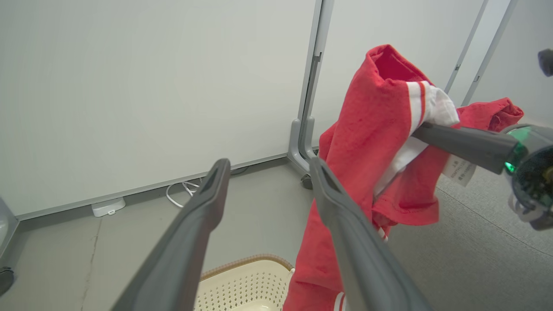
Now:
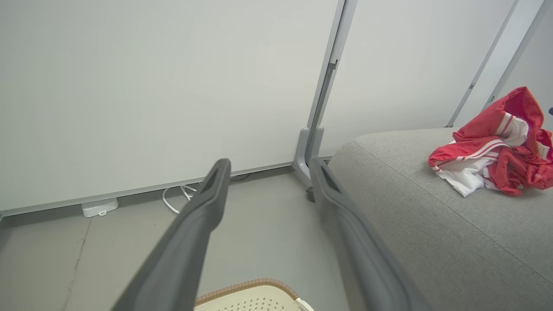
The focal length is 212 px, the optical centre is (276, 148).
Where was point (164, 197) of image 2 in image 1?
[167, 193]
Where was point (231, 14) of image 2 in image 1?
[215, 17]
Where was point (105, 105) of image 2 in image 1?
[106, 110]
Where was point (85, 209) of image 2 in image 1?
[95, 209]
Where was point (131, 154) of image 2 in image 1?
[134, 155]
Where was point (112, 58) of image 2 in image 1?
[109, 66]
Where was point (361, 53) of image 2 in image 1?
[343, 44]
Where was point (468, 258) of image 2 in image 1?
[440, 221]
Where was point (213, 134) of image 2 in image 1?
[208, 131]
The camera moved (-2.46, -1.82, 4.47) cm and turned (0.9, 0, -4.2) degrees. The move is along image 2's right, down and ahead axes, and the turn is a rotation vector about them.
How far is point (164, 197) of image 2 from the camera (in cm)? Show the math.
Same point in image 1: (167, 193)
Lens distortion: small
Without the rotation = (167, 193) rotated by (-0.9, 0, 4.2) degrees = (164, 188)
Shift in y = 188 - 197 = -9 px, too small to triangulate
Depth ≈ 73.4 cm
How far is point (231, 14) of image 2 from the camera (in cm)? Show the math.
Same point in image 1: (215, 17)
Lens distortion: small
Without the rotation = (215, 17) rotated by (-0.9, 0, 4.2) degrees = (225, 17)
Shift in x = 225 - 231 = -6 px, too small to triangulate
Depth ≈ 52.9 cm
